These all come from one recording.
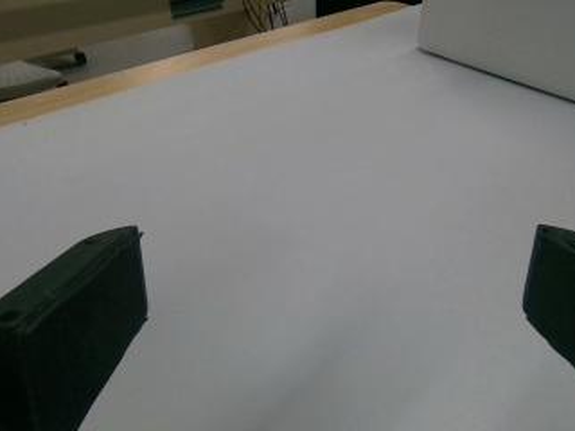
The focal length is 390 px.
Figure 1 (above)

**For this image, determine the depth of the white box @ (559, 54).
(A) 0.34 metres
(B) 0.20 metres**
A

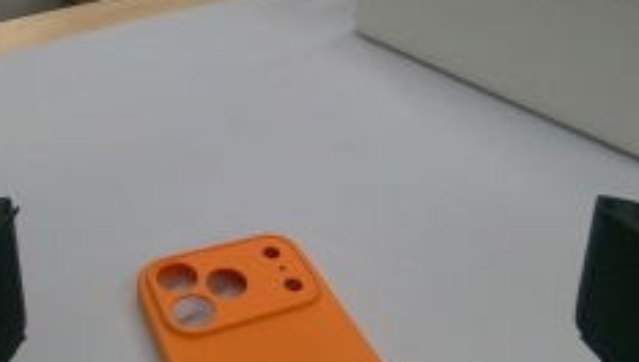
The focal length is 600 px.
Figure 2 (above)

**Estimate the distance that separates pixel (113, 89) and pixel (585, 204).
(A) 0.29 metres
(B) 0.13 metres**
A

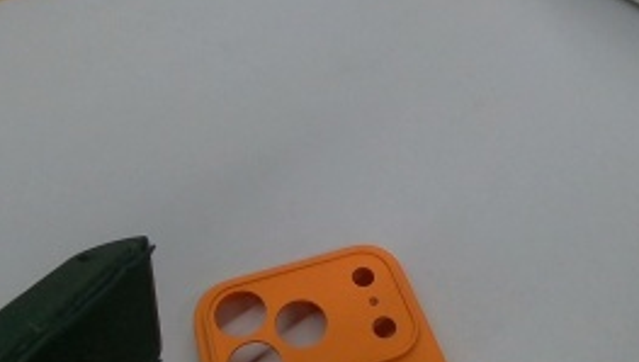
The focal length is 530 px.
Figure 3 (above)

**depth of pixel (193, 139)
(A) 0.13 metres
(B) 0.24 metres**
B

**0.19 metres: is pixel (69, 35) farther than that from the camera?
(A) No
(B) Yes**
B

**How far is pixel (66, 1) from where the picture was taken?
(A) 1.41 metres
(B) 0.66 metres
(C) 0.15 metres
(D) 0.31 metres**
D

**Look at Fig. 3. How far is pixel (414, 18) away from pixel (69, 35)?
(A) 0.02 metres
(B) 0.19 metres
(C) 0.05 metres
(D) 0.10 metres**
B

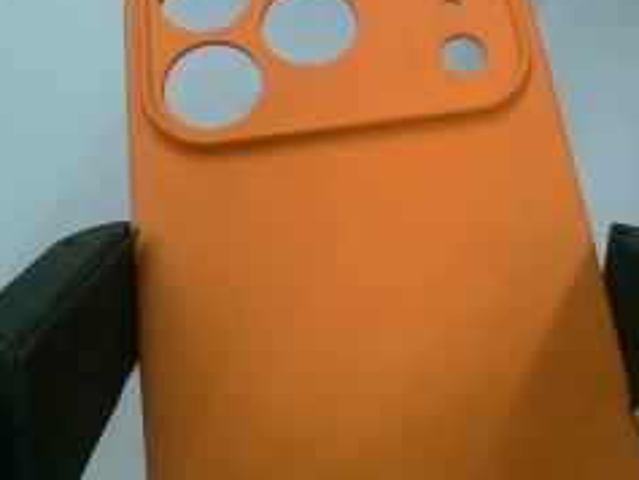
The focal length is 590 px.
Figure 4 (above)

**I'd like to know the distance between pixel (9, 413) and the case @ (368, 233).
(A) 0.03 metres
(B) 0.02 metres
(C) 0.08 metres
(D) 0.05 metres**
D

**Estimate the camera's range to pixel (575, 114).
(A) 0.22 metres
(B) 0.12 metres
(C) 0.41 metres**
A

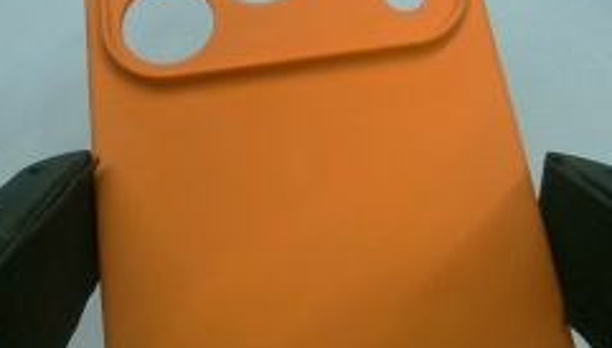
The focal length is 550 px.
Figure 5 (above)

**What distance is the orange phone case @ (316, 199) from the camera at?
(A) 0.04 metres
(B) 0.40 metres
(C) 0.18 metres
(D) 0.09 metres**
D

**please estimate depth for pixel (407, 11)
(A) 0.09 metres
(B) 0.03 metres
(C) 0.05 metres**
A

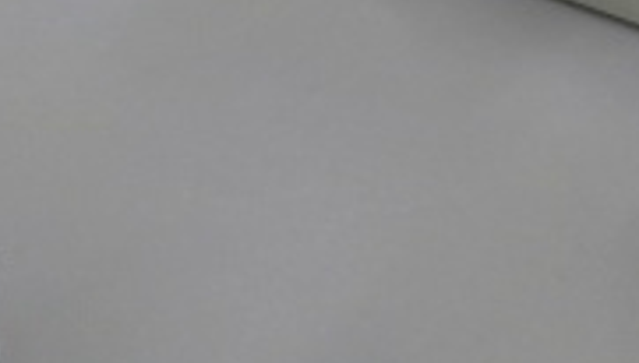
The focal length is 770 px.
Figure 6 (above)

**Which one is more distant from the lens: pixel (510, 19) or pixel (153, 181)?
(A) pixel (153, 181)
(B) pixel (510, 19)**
B

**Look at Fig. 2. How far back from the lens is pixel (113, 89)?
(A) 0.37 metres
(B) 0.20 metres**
A

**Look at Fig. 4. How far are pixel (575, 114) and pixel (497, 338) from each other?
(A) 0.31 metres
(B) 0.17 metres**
B

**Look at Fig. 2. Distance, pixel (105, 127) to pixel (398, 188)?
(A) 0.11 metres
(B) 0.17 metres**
B

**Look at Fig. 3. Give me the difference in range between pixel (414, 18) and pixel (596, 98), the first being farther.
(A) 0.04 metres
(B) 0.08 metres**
A

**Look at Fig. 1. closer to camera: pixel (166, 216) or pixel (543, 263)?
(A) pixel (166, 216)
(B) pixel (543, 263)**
B

